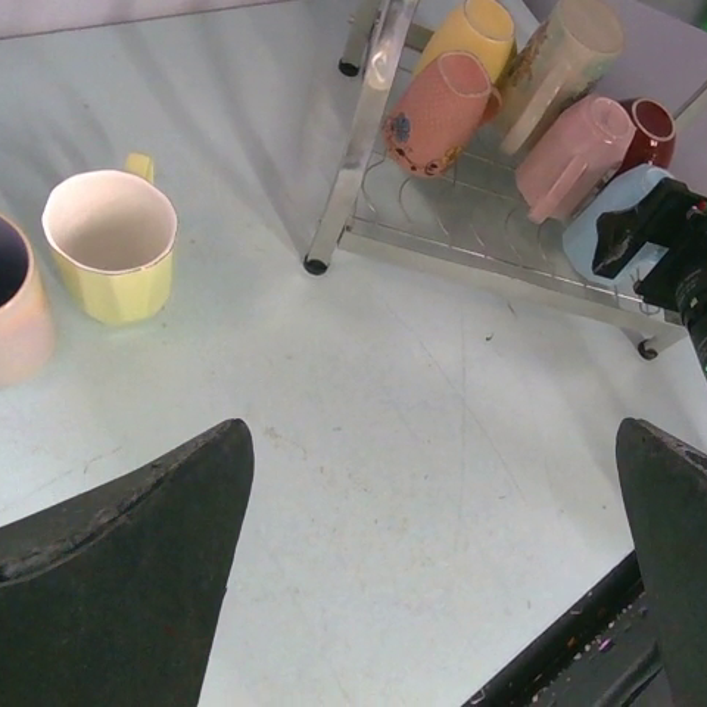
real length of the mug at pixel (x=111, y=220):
113 millimetres.
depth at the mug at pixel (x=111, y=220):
464 millimetres.
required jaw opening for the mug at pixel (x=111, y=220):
80 millimetres.
